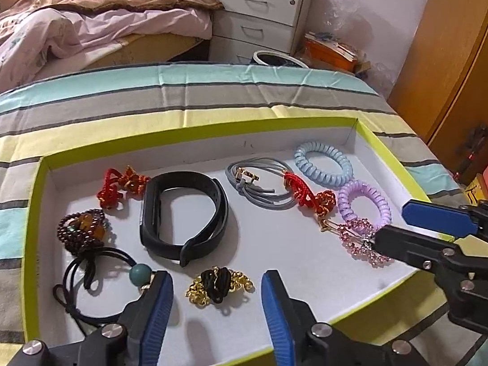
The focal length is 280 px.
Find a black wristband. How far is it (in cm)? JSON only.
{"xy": [203, 244], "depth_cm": 15.0}
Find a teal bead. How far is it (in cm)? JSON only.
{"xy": [141, 272], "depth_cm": 13.8}
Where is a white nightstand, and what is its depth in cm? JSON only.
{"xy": [260, 17], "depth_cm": 98.3}
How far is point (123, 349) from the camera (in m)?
0.072
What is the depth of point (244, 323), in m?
0.141
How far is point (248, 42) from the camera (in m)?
1.098
